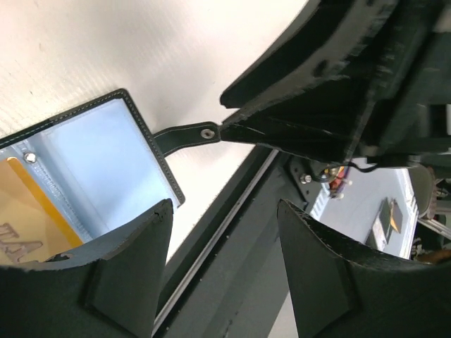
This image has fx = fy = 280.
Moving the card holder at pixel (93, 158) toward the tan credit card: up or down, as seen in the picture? Down.
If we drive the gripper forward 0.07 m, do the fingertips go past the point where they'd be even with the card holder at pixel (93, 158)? Yes.
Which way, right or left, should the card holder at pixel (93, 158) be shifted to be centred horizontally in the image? Right.
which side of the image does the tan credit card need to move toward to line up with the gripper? Right.
